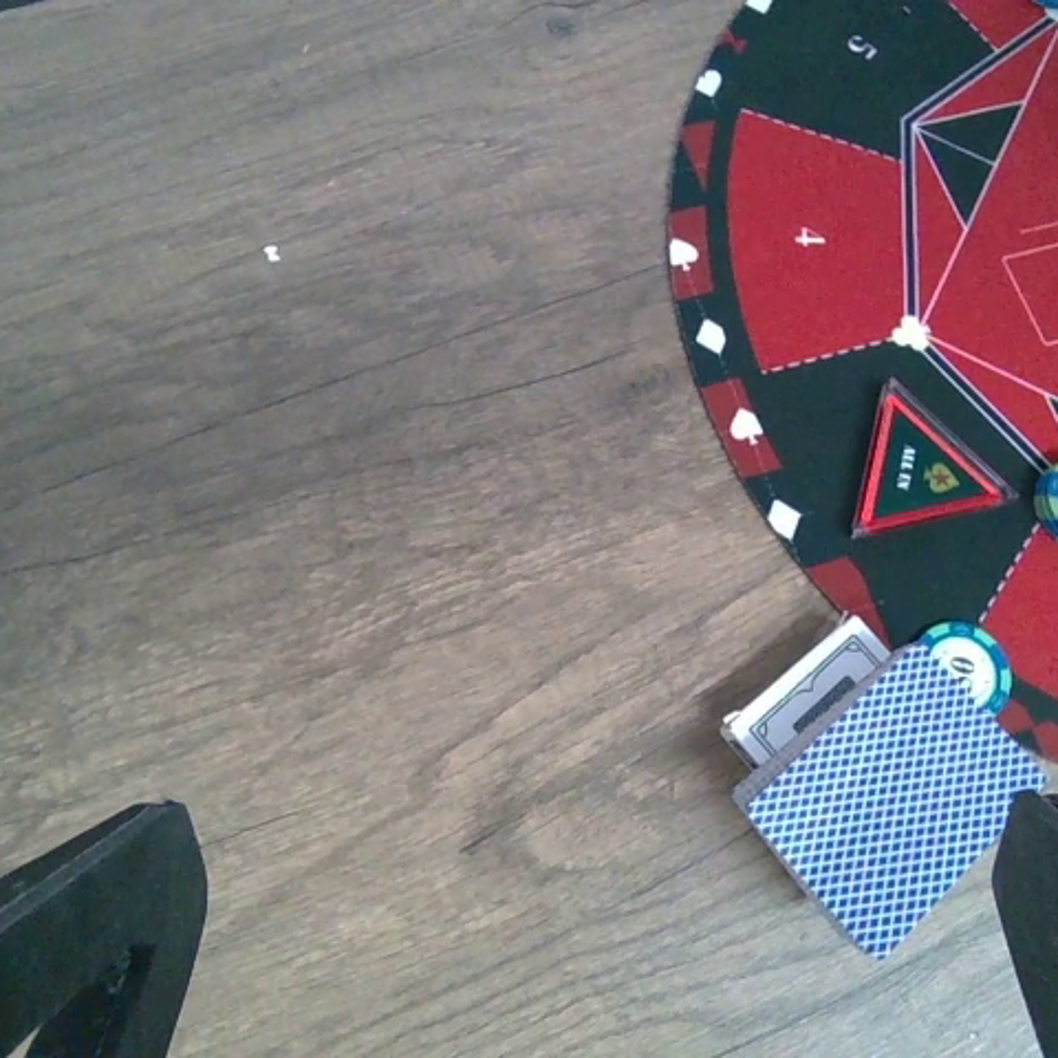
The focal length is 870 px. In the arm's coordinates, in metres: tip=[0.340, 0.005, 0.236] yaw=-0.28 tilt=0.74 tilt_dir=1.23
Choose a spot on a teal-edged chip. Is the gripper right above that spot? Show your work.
Teal-edged chip: pixel (962, 644)
Going straight down, the gripper lands at: (567, 819)
Error right in the image: about 0.152 m
Error up in the image: about 0.061 m
Image right, in the arm's axes = (cos(yaw), sin(yaw)) = (cos(-0.28), sin(-0.28)) = (0.961, -0.276)
Image up, in the arm's axes = (-sin(yaw), cos(yaw)) = (0.276, 0.961)
Move = error right * image right + error up * image up = 0.152 * (0.961, -0.276) + 0.061 * (0.276, 0.961) = (0.163, 0.017) m
New position = tip + move = (0.340, 0.005) + (0.163, 0.017) = (0.503, 0.022) m
Length of the move = sqrt(0.163^2 + 0.017^2) = 0.164 m
Lined up (within 0.02 m)? 0.164 >= 0.02, so no
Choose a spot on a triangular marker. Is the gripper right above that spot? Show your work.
Triangular marker: pixel (926, 474)
Going straight down, the gripper lands at: (567, 819)
Error right in the image: about 0.146 m
Error up in the image: about 0.130 m
Image right, in the arm's axes = (cos(yaw), sin(yaw)) = (cos(-0.28), sin(-0.28)) = (0.961, -0.276)
Image up, in the arm's axes = (-sin(yaw), cos(yaw)) = (0.276, 0.961)
Move = error right * image right + error up * image up = 0.146 * (0.961, -0.276) + 0.130 * (0.276, 0.961) = (0.176, 0.085) m
New position = tip + move = (0.340, 0.005) + (0.176, 0.085) = (0.516, 0.090) m
Length of the move = sqrt(0.176^2 + 0.085^2) = 0.195 m
Lined up (within 0.02 m)? 0.195 >= 0.02, so no
